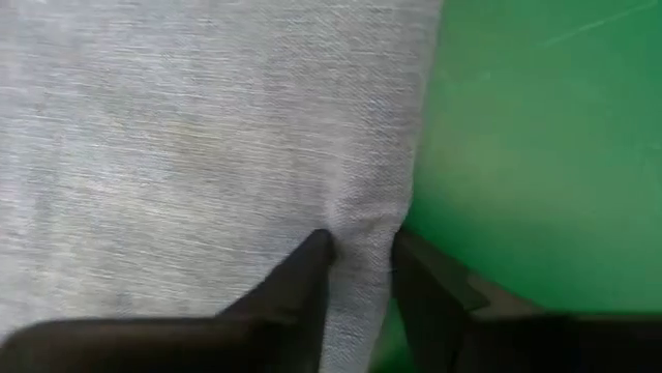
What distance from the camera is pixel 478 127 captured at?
0.10m

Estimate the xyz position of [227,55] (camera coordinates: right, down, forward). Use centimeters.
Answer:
(-3.2, -4.1, 10.6)

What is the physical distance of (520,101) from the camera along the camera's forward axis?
0.320 ft

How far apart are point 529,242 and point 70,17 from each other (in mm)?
164

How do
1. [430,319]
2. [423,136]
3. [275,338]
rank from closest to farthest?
[275,338]
[430,319]
[423,136]

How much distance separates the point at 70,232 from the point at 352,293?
0.10m

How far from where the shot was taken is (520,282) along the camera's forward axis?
10.0cm

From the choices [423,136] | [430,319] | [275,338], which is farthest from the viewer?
[423,136]

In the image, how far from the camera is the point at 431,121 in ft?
0.33

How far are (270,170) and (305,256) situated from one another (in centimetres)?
3.8

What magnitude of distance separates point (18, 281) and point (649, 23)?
21.9 cm

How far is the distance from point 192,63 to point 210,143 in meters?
0.03

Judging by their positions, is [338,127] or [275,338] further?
[338,127]

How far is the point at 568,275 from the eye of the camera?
99mm

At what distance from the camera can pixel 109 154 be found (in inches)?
4.47

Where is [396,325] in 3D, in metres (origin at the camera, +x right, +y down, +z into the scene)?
(0.022, 0.044, 0.105)

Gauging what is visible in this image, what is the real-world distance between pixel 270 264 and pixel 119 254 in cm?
5.4

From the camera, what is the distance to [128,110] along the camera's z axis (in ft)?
0.37

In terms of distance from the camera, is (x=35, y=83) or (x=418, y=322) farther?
(x=35, y=83)

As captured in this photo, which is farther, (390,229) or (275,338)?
(390,229)

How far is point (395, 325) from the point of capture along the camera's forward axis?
0.10 metres

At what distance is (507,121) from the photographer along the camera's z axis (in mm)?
99

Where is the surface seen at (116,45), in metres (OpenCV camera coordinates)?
(-0.071, -0.047, 0.111)
